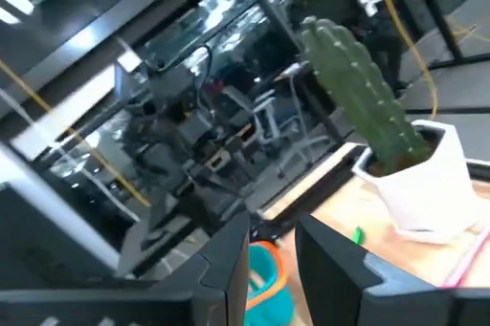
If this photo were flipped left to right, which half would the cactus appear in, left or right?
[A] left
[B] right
A
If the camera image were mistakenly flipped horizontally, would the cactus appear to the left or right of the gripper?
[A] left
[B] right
A
